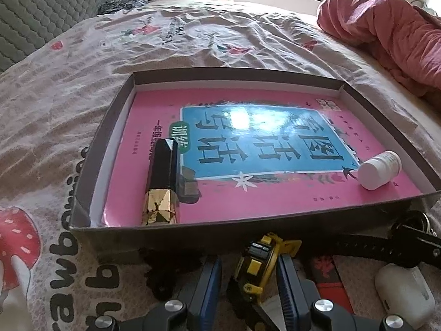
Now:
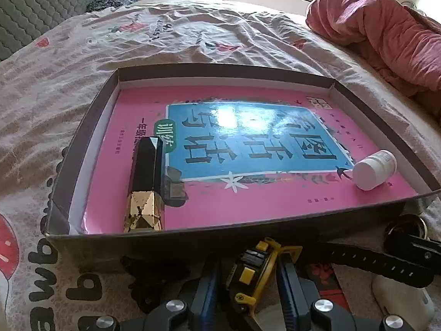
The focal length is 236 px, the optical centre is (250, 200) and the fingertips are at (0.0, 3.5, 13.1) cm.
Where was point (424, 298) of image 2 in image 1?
[425, 293]
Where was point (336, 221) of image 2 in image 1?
[339, 218]
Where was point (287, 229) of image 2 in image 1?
[292, 224]
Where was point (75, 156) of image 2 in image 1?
[95, 156]
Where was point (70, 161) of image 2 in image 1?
[91, 161]
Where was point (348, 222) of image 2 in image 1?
[352, 219]
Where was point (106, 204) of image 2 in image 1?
[125, 200]
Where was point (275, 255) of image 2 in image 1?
[277, 249]
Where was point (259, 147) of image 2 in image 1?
[268, 148]
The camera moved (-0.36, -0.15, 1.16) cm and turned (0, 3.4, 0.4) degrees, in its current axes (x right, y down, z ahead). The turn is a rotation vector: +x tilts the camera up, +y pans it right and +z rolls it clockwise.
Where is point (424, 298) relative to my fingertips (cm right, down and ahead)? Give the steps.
Same point in image 1: (425, 293)
Lens distortion: too large to triangulate
Depth by eye ≈ 12.7 cm
Right of the camera ≈ 12.7 cm
Down from the camera ≈ 7.2 cm
Offset = (right, down, depth) - fingertips = (12.7, 7.2, 12.7) - (0.0, 3.5, 13.1) = (12.7, 3.7, -0.4) cm
Between the fingers? no
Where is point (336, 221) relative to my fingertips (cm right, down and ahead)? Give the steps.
Same point in image 1: (339, 218)
Lens distortion: too large to triangulate
Depth by eye ≈ 13.5 cm
Right of the camera ≈ 5.1 cm
Down from the camera ≈ 1.3 cm
Offset = (right, down, depth) - fingertips = (5.1, 1.3, 13.5) - (0.0, 3.5, 13.1) = (5.1, -2.2, 0.4) cm
Between the fingers? no
